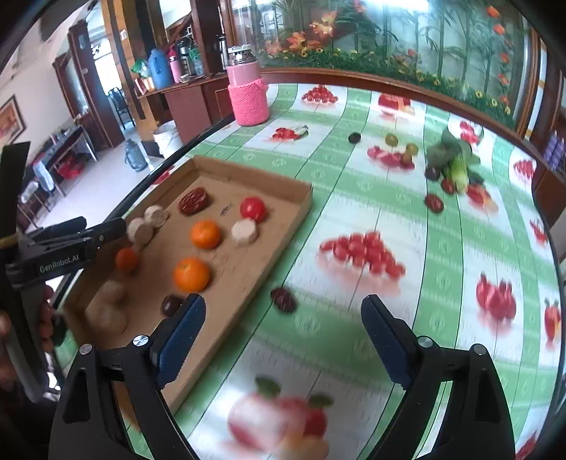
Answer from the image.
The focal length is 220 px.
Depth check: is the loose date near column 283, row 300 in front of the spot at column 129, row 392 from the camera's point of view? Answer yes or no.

No

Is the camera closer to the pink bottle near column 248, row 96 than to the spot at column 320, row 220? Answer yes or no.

No

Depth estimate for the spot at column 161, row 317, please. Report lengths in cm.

18.6 cm

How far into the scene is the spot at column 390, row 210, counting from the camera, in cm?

24.9 cm

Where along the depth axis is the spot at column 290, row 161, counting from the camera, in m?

0.325 m

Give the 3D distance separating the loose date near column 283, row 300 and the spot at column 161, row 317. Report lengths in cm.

12.7 cm

